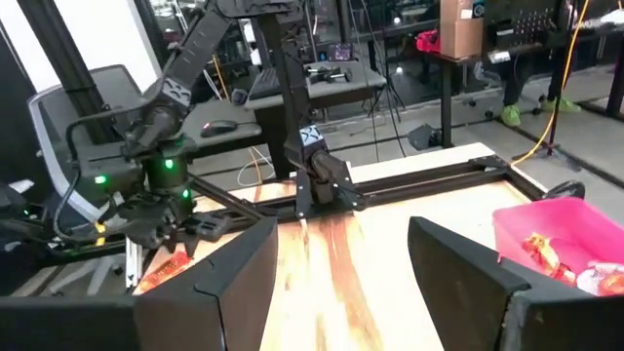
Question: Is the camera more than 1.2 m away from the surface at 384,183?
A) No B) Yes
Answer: A)

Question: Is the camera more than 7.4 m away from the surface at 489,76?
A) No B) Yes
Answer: A)

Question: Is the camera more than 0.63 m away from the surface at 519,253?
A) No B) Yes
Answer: A)

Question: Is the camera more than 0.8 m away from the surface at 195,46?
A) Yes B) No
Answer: B)

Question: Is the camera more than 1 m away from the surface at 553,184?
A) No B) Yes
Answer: B)

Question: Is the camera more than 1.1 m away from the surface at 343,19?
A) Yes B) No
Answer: A)

